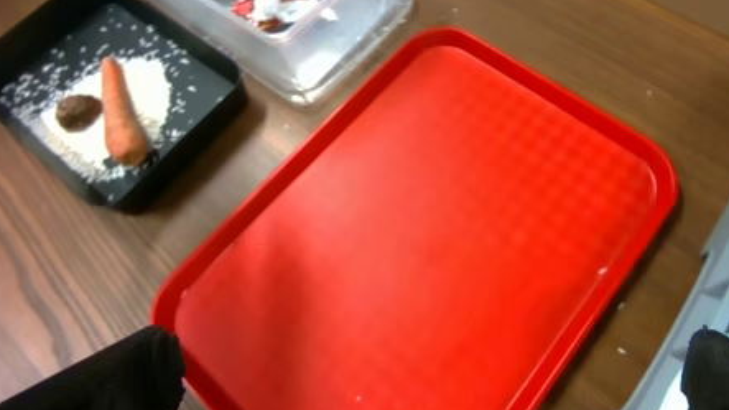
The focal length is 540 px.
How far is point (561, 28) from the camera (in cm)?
56.6
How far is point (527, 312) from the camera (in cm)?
43.6
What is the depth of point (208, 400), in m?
0.417
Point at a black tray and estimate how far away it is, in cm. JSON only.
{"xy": [94, 22], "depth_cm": 61.5}
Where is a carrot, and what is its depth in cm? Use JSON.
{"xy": [124, 132], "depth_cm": 49.8}
